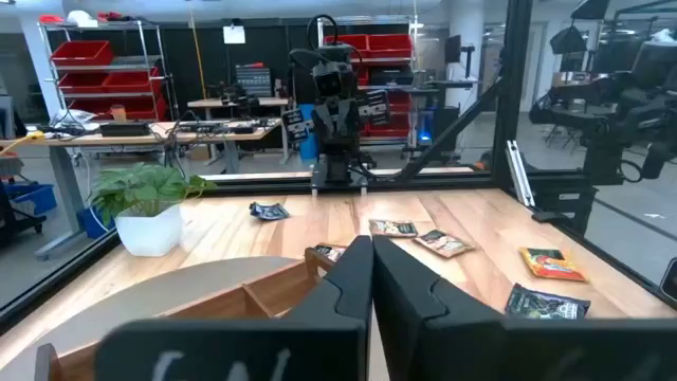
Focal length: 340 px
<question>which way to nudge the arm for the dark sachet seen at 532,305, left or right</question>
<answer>right</answer>
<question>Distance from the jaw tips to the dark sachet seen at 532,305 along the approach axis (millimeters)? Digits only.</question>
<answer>217</answer>
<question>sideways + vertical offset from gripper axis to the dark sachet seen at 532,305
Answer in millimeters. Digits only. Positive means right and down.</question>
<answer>202, 190</answer>
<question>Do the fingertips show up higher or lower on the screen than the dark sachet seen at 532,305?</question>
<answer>higher</answer>
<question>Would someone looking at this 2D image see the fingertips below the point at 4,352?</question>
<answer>no</answer>
